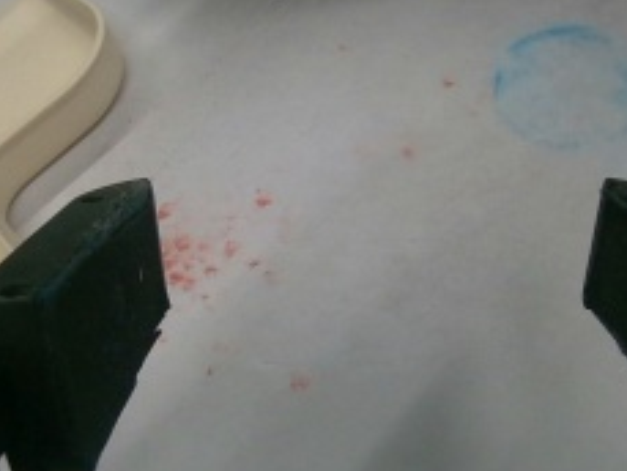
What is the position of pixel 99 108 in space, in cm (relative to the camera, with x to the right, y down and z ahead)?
(-7.5, -4.5, 21.5)

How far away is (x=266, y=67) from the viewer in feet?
0.701

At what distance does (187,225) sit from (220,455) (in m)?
0.071

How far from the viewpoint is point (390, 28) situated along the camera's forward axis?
20.8cm

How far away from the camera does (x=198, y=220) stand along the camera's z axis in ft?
0.607

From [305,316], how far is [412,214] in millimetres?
41

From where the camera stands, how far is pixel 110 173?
20.5 cm

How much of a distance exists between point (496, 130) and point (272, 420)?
0.343ft

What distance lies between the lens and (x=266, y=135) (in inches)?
7.73

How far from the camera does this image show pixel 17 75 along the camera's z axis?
0.812 feet

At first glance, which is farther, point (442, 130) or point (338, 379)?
point (442, 130)

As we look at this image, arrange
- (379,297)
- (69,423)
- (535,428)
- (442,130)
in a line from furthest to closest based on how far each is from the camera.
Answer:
(442,130) > (379,297) > (535,428) > (69,423)

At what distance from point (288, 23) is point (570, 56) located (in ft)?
0.330

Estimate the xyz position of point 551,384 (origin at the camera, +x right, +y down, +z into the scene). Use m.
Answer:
(0.055, 0.035, 0.134)

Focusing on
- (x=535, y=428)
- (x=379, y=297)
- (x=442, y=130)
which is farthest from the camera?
(x=442, y=130)

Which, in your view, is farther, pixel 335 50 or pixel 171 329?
pixel 335 50

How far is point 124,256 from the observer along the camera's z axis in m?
0.094

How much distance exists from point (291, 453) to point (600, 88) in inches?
5.34

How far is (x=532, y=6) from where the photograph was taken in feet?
0.645

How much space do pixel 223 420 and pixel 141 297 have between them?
0.201ft

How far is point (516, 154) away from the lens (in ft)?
0.554

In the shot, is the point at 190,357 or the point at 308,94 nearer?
the point at 190,357

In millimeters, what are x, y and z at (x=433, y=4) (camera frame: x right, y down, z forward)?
(43, -81, 209)
